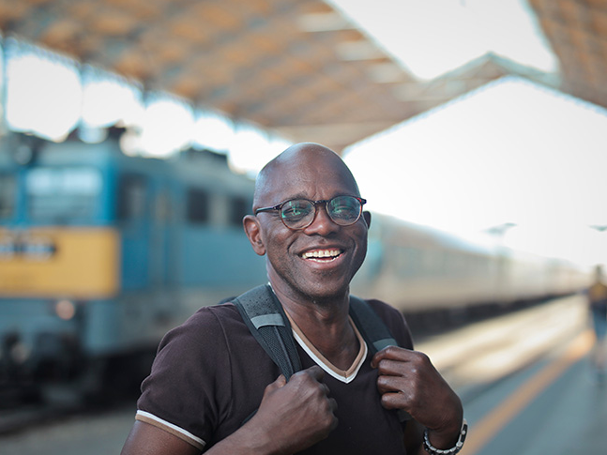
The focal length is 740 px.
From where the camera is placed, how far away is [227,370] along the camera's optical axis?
1539mm

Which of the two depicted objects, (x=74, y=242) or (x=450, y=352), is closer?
(x=74, y=242)

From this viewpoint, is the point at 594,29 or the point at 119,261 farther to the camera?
the point at 594,29

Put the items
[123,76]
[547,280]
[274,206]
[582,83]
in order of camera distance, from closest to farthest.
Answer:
1. [274,206]
2. [123,76]
3. [582,83]
4. [547,280]

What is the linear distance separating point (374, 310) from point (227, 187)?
9.04 meters

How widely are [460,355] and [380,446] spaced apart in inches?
515

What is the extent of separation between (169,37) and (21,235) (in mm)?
17355

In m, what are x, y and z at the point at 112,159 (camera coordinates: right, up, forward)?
(-2.28, 0.82, 8.79)

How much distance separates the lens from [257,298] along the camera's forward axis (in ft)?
5.67

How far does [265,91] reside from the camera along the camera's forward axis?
32118 millimetres

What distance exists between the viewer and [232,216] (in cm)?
1107

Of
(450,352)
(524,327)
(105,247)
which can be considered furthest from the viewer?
(524,327)

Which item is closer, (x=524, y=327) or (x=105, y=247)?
(x=105, y=247)

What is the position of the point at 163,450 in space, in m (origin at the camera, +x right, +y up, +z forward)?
(-0.28, -0.44, 1.46)

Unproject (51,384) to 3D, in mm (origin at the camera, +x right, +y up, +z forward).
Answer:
(-3019, -1874, 8823)

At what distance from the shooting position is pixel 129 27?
23.5m

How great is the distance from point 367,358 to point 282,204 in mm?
440

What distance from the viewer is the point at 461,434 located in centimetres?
187

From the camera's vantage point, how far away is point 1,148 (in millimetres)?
9460

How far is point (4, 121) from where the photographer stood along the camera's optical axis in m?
18.5

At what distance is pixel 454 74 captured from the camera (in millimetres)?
35917

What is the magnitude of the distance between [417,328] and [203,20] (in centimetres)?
1233

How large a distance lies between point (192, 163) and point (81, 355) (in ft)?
10.1
